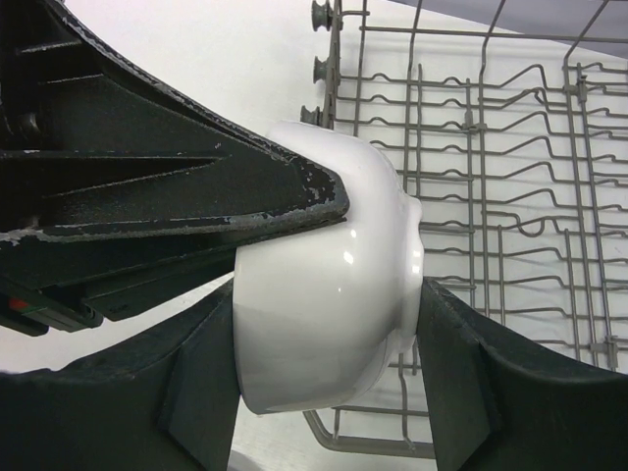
the spot at (5, 340) depth	44.5cm
camera depth of the spot at (571, 26)	47.1cm
measured depth of the spot at (245, 335)	11.8cm
range the spot at (571, 26) to the spot at (15, 53)	55.6cm
the spot at (549, 372)–the spot at (245, 335) distance	7.7cm
